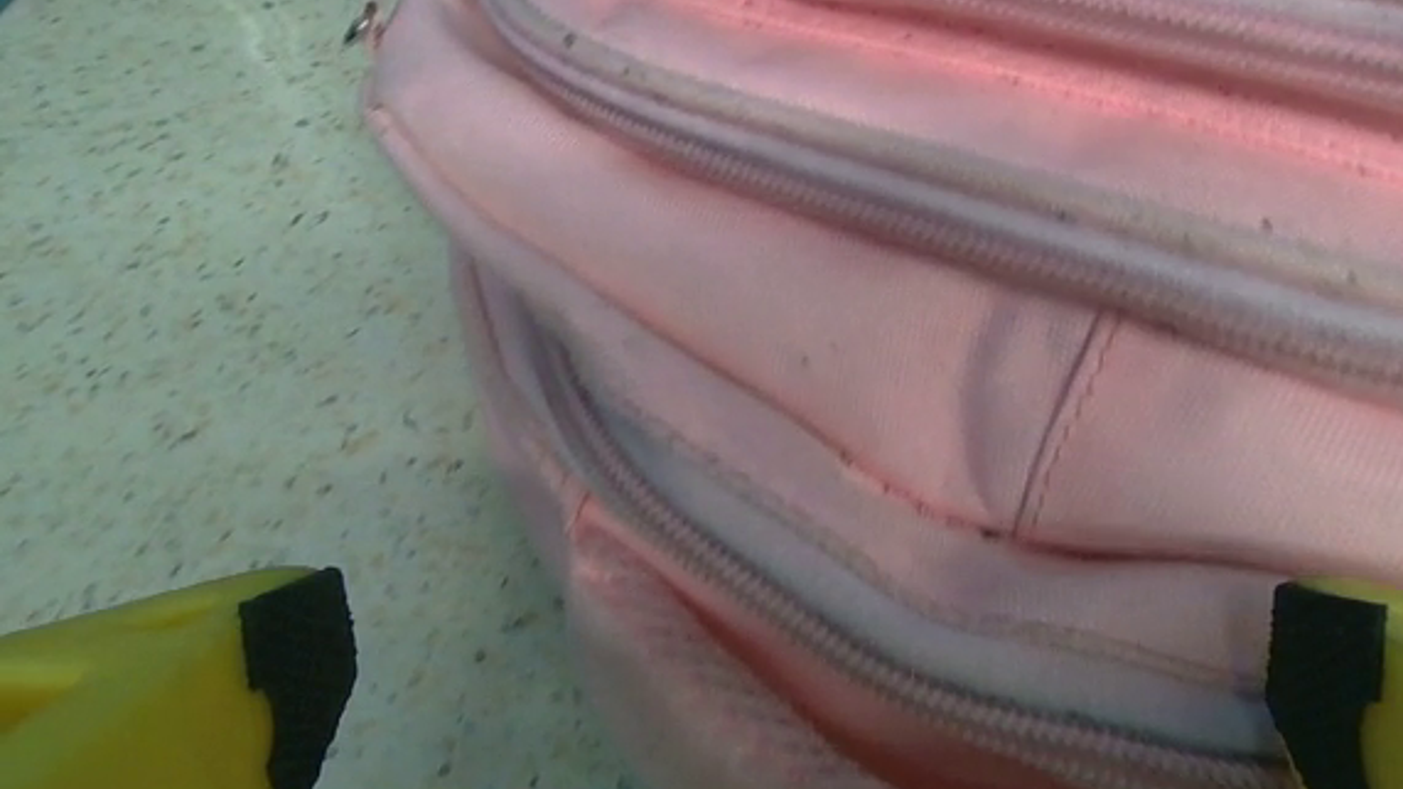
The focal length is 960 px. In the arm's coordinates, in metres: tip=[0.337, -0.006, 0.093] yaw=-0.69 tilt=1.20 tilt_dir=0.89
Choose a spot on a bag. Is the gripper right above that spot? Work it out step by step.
Bag: at (979, 129)
Going straight down, the gripper lands at: (804, 735)
Offset right in the image ≈ 0.023 m
Offset up in the image ≈ 0.059 m
Image right, in the arm's axes = (cos(yaw), sin(yaw)) = (cos(-0.69), sin(-0.69)) = (0.771, -0.637)
Image up, in the arm's axes = (-sin(yaw), cos(yaw)) = (0.637, 0.771)
Move = offset right · image right + offset up · image up = 0.023 · (0.771, -0.637) + 0.059 · (0.637, 0.771) = (0.055, 0.031) m
New position = tip + move = (0.337, -0.006) + (0.055, 0.031) = (0.392, 0.025) m
Distance to move = √(0.055² + 0.031²) = 0.063 m
Lined up (within 0.02 m)? 0.063 ≥ 0.02, so no
